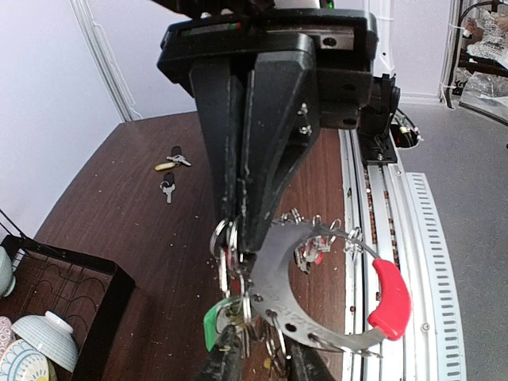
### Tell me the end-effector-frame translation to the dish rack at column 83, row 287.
29.8 centimetres to the left, then 19.7 centimetres down, then 19.4 centimetres forward

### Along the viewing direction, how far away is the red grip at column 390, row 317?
9.3 centimetres

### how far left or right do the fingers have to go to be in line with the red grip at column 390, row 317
5.2 centimetres to the right

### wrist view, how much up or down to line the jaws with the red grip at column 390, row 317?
0.3 centimetres up

